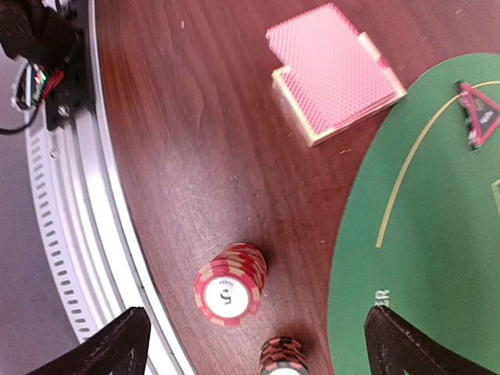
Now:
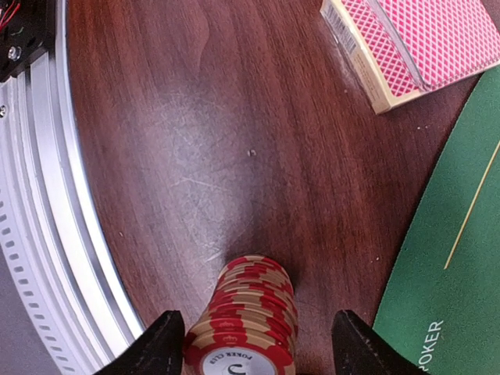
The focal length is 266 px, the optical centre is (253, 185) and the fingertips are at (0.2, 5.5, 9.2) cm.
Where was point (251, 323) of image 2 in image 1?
[232, 262]
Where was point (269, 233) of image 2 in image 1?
[248, 227]
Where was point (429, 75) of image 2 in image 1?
[333, 117]
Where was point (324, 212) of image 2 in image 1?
[281, 211]
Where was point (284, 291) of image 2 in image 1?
[256, 256]
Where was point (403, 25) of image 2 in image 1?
[316, 89]
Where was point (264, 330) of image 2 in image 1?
[239, 266]
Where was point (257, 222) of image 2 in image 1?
[239, 221]
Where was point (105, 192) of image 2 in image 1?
[139, 208]
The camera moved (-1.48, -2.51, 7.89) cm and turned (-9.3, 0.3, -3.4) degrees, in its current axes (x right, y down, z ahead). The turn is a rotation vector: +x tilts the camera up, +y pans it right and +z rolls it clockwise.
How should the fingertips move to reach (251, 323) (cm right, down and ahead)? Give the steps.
Same point in image 1: (232, 262)
Lens distortion: too large to triangulate
Depth by eye ~ 7.8 cm
Right of the camera ~ -0.1 cm
Down from the camera ~ 4.4 cm
Offset = (right, down, depth) - fingertips = (-0.1, 4.4, 7.8) - (0.2, 5.5, 9.2) = (-0.3, -1.1, -1.4) cm
Is that point where the fingertips would close? maybe
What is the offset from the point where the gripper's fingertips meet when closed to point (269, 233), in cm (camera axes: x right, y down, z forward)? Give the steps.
Same point in image 1: (248, 227)
Lens distortion: small
With the camera's turn undone = (248, 227) rotated by (9.3, -0.3, 3.4) degrees = (245, 183)
Disparity in y = 183 - 233 = -50 px
Pixels from centre = 183 - 185 = -2 px
Depth = (focal length * move down - pixels from centre * move ahead) / disparity = (266 * (-2.51) - (-2) * 7.89) / (-50) = (-667.66 - (-15.78)) / (-50) = -651.88 / (-50) = 13.0 cm
Right of the camera = (x - centre x) * depth / focal length = (269 - 253) * 13.0 / 266 = 0.8 cm
Down from the camera = (y - centre y) * depth / focal length = (233 - 185) * 13.0 / 266 = 2.3 cm
Offset = (right, down, depth) - fingertips = (0.8, 2.3, 13.0) - (0.2, 5.5, 9.2) = (0.6, -3.2, 3.8) cm
Is that point where the fingertips would close? no
